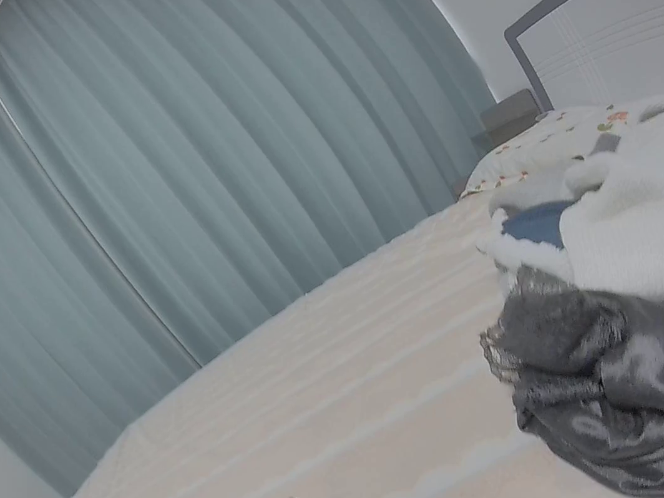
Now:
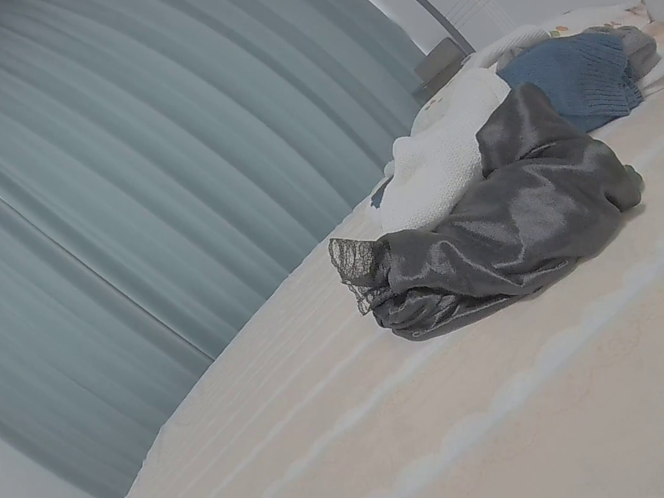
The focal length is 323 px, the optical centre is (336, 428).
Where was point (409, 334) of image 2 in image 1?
[610, 476]
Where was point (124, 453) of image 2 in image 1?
[84, 443]
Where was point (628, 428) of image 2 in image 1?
out of view
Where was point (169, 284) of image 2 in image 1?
[172, 275]
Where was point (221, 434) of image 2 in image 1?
[198, 492]
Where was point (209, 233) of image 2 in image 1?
[229, 230]
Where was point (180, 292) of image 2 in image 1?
[182, 286]
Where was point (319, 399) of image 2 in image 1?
out of view
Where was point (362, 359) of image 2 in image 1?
[496, 486]
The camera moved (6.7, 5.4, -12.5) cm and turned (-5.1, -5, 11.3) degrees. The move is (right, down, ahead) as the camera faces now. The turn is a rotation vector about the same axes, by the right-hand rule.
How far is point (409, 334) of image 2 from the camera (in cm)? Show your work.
In image 1: (610, 476)
Lens distortion: too large to triangulate
Depth ≈ 21.9 cm
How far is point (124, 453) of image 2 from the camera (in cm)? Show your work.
In image 1: (84, 443)
Lens distortion: too large to triangulate
Depth ≈ 187.0 cm
